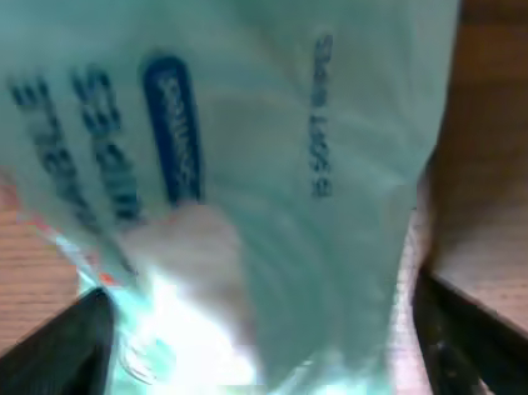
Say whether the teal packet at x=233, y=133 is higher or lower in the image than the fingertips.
Higher.

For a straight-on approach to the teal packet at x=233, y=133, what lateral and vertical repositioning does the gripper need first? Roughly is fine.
Left 0.00 m / up 0.05 m.

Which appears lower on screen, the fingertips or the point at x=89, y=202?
The fingertips.

